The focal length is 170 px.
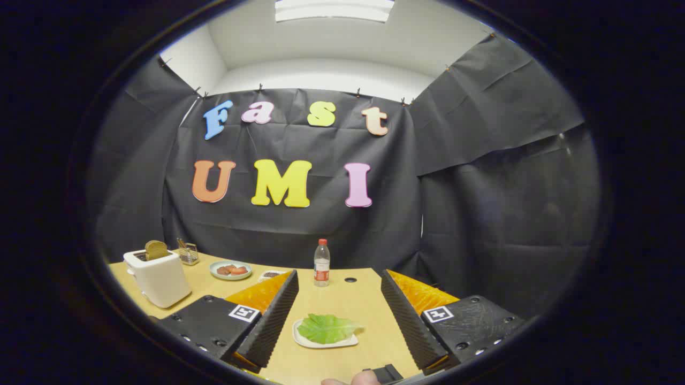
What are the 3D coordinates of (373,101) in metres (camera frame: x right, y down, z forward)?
(0.214, -0.872, 1.199)

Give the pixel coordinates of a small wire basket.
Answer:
(188, 254)

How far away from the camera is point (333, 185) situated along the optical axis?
1.05 metres

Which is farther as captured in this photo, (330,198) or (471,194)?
(330,198)

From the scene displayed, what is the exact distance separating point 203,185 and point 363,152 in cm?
111.4

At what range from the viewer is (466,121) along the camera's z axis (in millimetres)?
655

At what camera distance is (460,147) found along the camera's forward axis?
732 millimetres

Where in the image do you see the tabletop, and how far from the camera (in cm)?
(369, 299), 48.4 cm

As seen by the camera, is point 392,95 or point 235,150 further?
point 392,95

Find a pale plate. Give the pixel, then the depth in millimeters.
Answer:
(230,270), 558 millimeters

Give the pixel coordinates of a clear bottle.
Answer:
(321, 263)

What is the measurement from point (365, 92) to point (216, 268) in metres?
1.70

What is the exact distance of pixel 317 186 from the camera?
40.33 inches

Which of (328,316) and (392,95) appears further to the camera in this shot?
(392,95)

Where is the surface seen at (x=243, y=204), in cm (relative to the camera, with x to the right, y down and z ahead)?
(-62.0, 6.5, 89.6)

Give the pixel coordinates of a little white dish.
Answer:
(270, 275)

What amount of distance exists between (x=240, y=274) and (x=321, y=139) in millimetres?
1003

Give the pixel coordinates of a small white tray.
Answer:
(343,343)

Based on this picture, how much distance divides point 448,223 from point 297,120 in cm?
120.4

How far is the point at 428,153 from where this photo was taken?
100.4cm

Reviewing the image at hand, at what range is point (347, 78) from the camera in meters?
1.29

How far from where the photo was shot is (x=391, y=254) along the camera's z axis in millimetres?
1026

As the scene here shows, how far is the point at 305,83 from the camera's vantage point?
3.858 ft
